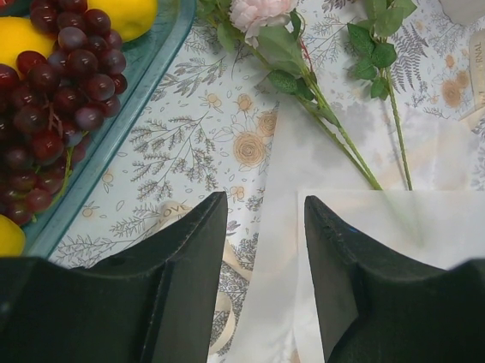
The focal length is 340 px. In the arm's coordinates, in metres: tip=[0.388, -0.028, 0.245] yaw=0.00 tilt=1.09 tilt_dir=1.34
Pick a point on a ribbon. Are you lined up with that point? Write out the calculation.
Ribbon: at (174, 211)
Going straight down, the gripper lands at: (181, 209)
Error right in the picture ≈ -0.008 m
Error up in the picture ≈ -0.002 m
Picture right, in the arm's axes = (cos(yaw), sin(yaw)) = (cos(0.00), sin(0.00)) = (1.000, 0.000)
Picture up, in the arm's axes = (-sin(yaw), cos(yaw)) = (0.000, 1.000)
Move = error right * picture right + error up * picture up = -0.008 * (1.000, 0.000) + (-0.002) * (0.000, 1.000) = (-0.008, -0.002) m
Goal = tip + move = (0.388, -0.028) + (-0.008, -0.002) = (0.380, -0.030) m
Length of the move = sqrt((-0.008)^2 + (-0.002)^2) = 0.008 m
Lined up (within 0.02 m)? 0.008 < 0.02, so yes
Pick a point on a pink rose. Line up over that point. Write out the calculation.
Pink rose: at (263, 3)
Going straight down, the gripper lands at: (181, 209)
Error right in the picture ≈ 0.058 m
Error up in the picture ≈ 0.202 m
Picture right, in the arm's axes = (cos(yaw), sin(yaw)) = (cos(0.00), sin(0.00)) = (1.000, 0.000)
Picture up, in the arm's axes = (-sin(yaw), cos(yaw)) = (0.000, 1.000)
Move = error right * picture right + error up * picture up = 0.058 * (1.000, 0.000) + 0.202 * (0.000, 1.000) = (0.058, 0.202) m
Goal = tip + move = (0.388, -0.028) + (0.058, 0.202) = (0.446, 0.174) m
Length of the move = sqrt(0.058^2 + 0.202^2) = 0.210 m
Lined up to begin with (within 0.02 m)? 0.210 >= 0.02, so no
